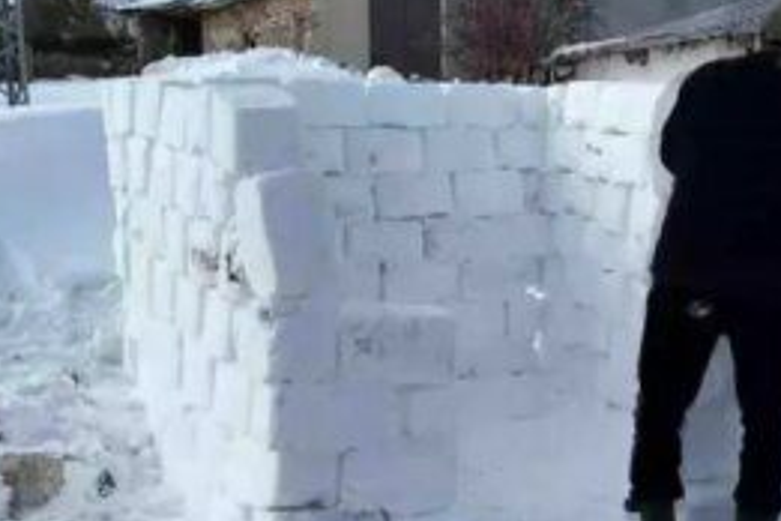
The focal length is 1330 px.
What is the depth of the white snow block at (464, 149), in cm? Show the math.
Edges: (424, 149), (494, 149)
True size ≈ 28.1 cm
Size in the image = 494 − 424 = 70 px
Depth = focal length × true size ÷ size in the image = 1330 × 28.1 ÷ 70 = 533.9 cm
